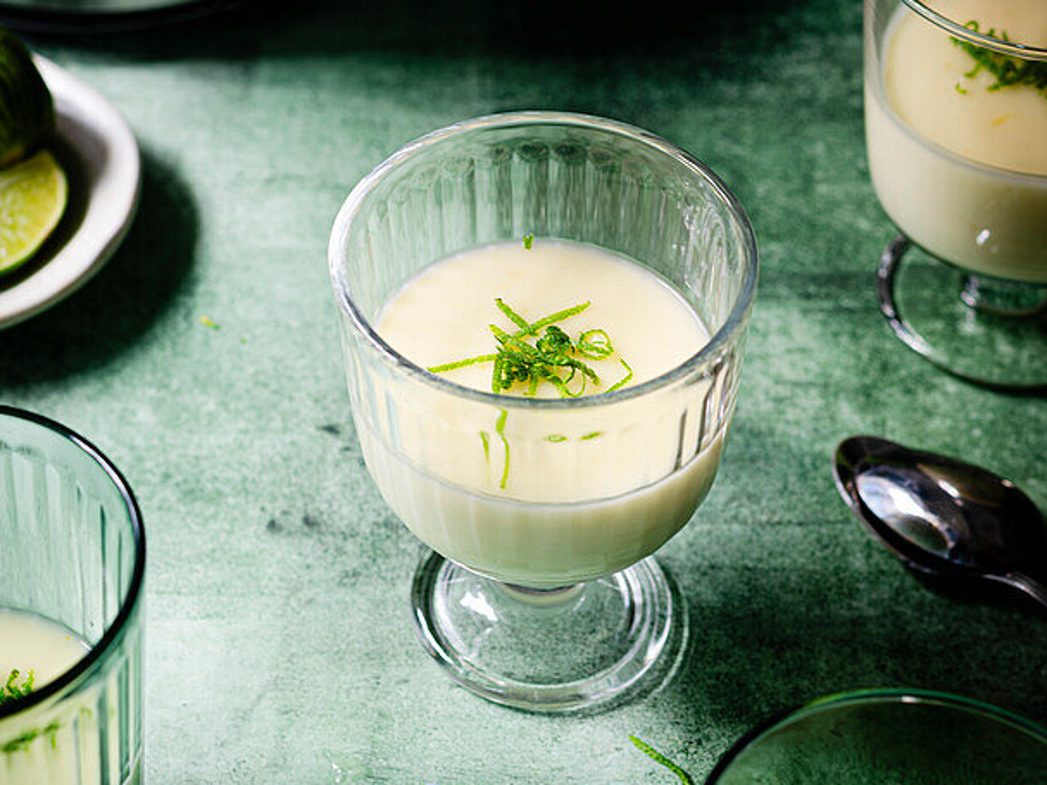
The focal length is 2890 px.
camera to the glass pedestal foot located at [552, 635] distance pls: Around 59.7 cm.
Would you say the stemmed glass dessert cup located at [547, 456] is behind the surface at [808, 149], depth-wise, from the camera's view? No.
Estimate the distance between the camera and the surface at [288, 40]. Around 73.9 cm.
